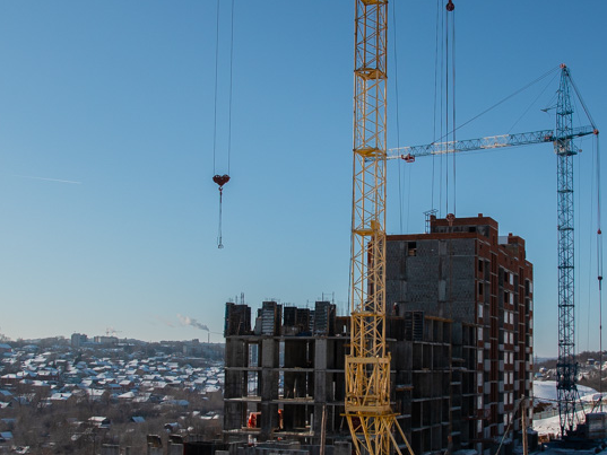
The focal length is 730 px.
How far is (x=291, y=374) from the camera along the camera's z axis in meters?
48.3

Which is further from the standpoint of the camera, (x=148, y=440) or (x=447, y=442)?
(x=447, y=442)

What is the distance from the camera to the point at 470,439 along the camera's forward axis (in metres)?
61.7

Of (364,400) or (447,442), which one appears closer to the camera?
(364,400)

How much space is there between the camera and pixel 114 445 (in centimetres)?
4005

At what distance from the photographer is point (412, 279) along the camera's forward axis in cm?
6374

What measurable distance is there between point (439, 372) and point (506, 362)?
77.1ft

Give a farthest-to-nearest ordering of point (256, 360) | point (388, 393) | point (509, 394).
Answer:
point (509, 394) → point (256, 360) → point (388, 393)

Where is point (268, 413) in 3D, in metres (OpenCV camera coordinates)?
(-2.13, 12.11, 46.75)

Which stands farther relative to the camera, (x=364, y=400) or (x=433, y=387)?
(x=433, y=387)

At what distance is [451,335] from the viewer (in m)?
59.8

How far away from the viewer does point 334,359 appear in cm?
4643

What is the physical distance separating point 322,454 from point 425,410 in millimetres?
21191

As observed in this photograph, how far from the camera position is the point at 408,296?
6363 cm

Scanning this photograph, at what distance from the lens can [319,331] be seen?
4672cm

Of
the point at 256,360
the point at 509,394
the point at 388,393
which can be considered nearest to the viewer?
the point at 388,393

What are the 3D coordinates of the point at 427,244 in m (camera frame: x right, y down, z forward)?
(11.21, 1.67, 64.27)

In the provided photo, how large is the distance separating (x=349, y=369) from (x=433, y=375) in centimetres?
1440

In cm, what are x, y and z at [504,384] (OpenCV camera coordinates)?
(2118, 1663, 7405)

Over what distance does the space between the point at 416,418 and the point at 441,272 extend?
1596 centimetres

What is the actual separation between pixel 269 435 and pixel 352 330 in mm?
9755

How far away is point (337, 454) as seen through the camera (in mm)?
42410

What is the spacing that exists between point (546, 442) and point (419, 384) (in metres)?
27.7
